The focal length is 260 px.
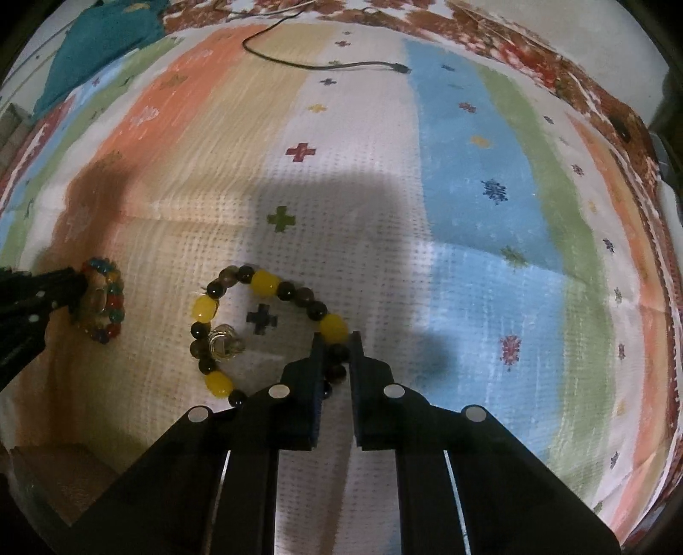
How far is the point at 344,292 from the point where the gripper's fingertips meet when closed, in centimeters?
3.0

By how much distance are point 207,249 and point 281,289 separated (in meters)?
0.053

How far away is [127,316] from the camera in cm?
12.0

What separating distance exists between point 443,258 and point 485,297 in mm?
34

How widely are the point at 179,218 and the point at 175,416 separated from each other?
0.392 ft

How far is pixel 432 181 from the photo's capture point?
163mm

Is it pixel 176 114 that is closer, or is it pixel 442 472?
pixel 442 472

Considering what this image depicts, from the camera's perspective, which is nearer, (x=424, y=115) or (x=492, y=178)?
(x=492, y=178)

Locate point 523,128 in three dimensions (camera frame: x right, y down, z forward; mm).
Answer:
(219, -182, 219)

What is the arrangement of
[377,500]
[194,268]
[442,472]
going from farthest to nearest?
[194,268]
[377,500]
[442,472]

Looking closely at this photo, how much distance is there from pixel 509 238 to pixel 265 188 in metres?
0.164

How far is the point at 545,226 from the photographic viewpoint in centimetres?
16.3

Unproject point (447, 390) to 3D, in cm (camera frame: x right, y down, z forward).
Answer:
(5.5, 5.7, 11.9)

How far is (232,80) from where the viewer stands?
19.7 centimetres

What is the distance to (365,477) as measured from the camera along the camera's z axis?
0.102 m

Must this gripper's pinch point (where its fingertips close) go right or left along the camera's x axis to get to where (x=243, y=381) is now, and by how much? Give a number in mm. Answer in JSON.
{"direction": "left", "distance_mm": 49}

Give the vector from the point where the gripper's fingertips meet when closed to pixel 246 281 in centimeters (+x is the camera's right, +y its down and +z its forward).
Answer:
(-5.0, -3.6, 0.2)

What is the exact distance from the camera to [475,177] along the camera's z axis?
16.9 cm

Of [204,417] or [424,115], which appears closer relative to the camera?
[204,417]

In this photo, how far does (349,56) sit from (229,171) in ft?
0.725

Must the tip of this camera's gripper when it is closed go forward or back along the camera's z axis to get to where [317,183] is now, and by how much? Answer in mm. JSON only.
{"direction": "forward", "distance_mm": 25}

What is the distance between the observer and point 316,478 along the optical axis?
3.96 inches

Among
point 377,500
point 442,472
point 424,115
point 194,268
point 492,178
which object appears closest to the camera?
point 442,472

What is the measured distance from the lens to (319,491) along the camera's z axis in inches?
3.85

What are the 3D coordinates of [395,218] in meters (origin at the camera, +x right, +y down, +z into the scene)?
(0.031, -0.036, 0.147)

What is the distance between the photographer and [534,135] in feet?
0.722

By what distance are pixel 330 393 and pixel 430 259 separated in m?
0.088
